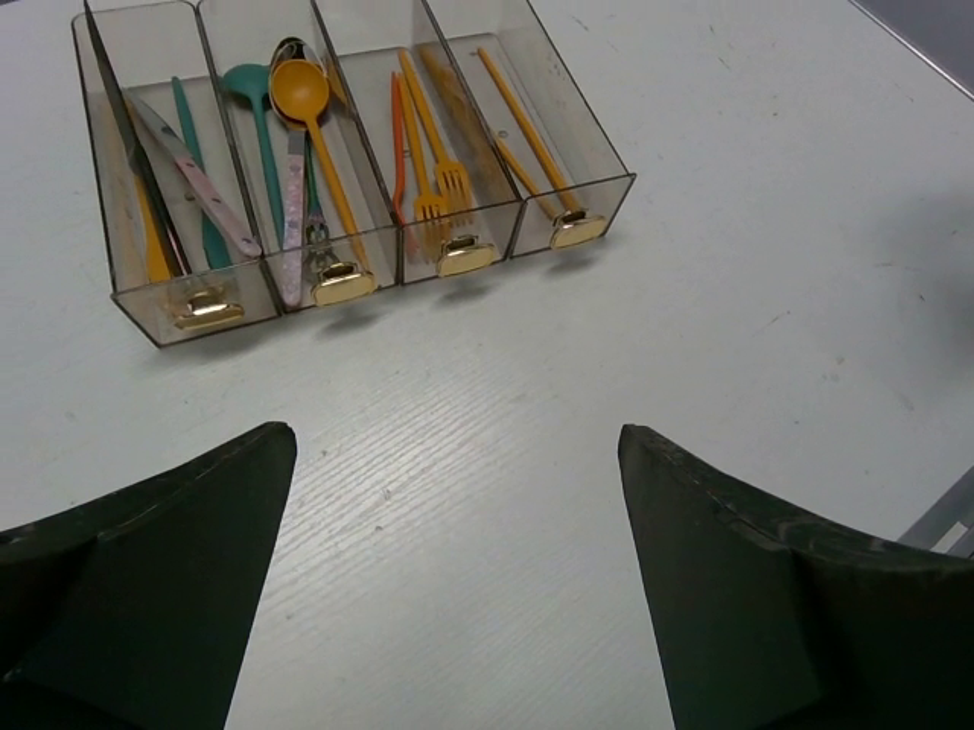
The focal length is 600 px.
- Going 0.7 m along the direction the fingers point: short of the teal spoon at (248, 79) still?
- No
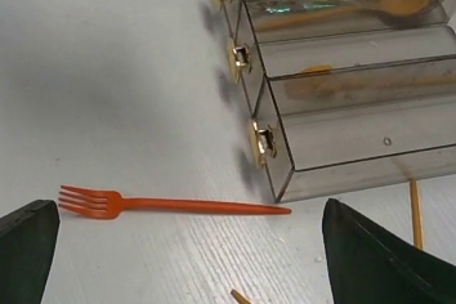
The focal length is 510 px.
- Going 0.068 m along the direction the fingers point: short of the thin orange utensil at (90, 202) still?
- Yes
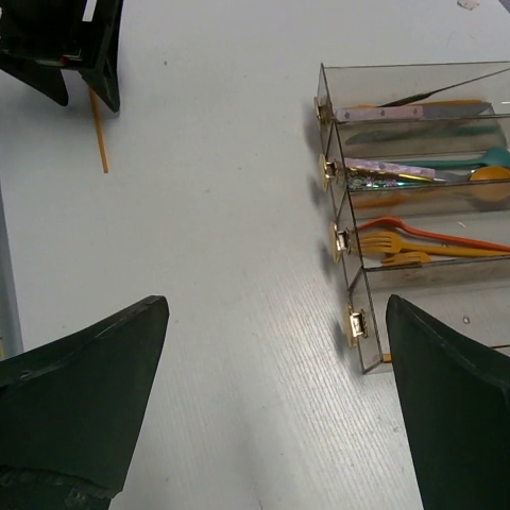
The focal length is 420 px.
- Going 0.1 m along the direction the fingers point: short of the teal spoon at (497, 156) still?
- Yes
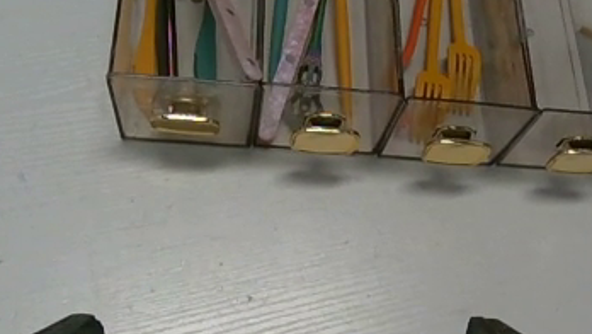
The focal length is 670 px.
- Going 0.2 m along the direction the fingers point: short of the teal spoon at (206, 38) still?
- Yes
